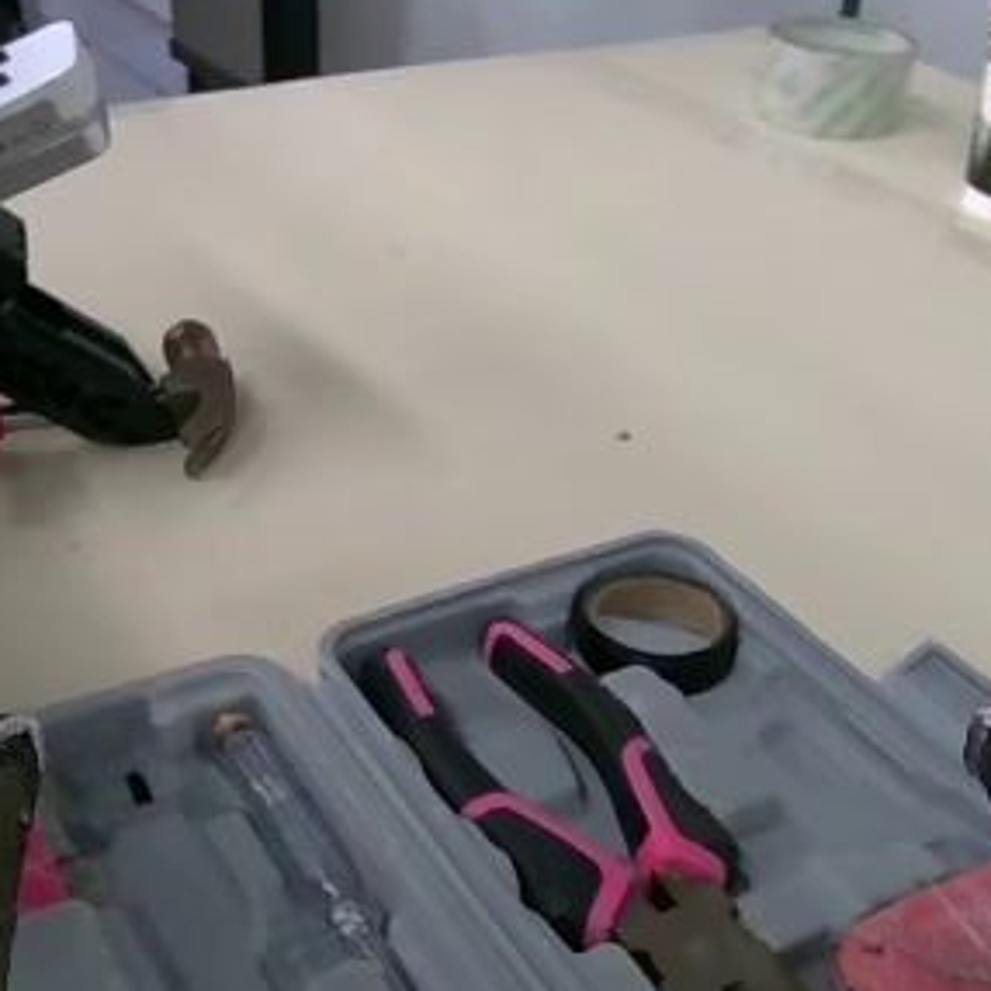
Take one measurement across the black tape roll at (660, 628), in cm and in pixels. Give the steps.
Physical size ≈ 4.1 cm
Edges: (574, 609), (736, 646)
Size in pixels = √((736 − 574)² + (646 − 609)²) = 166 px
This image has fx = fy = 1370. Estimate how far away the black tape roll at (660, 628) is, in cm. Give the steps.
Distance from the camera = focal length × physical size / size in pixels = 1370 × 4.1 / 166 = 33.8 cm
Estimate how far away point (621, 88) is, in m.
0.775
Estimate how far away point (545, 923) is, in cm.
27.3
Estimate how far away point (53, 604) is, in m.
0.380
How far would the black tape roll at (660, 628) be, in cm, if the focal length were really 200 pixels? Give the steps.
Distance from the camera = focal length × physical size / size in pixels = 200 × 4.1 / 166 = 4.9 cm
